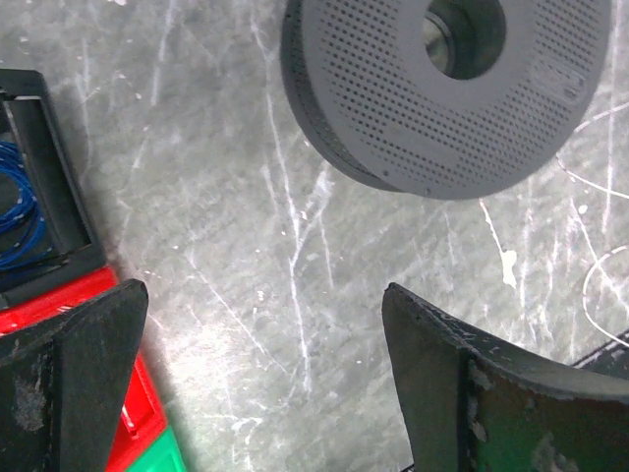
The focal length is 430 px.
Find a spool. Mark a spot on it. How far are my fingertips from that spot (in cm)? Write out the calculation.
Where the fingertips would meet: at (262, 288), depth: about 14.9 cm
Spool: at (441, 88), depth: about 25.1 cm
Ahead = object depth - fingertip depth = 25.1 - 14.9 = 10.2 cm
Right of the fingertips: about 10.2 cm
Down from the fingertips: about -10.7 cm
Total distance = sqrt(ahead^2 + right^2 + down^2) = sqrt(10.2^2 + 10.2^2 + (-10.7)^2) = 18.0 cm
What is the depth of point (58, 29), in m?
0.266
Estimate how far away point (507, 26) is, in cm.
25.2
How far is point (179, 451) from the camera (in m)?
0.299
